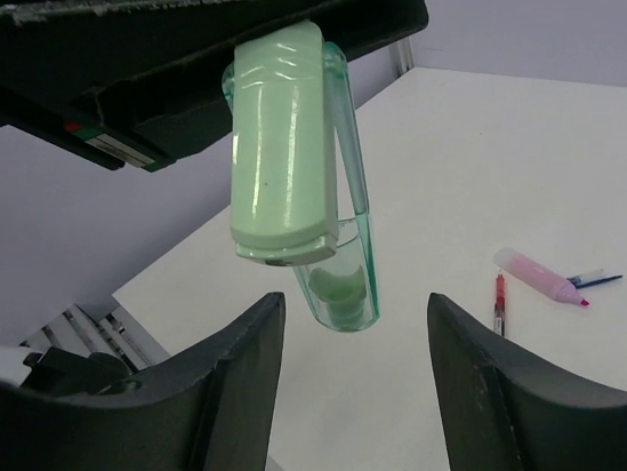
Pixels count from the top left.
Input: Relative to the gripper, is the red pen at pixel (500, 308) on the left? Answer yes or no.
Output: no
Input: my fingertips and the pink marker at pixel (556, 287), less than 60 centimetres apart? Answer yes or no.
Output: yes
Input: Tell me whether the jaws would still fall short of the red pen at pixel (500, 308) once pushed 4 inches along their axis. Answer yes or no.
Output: yes
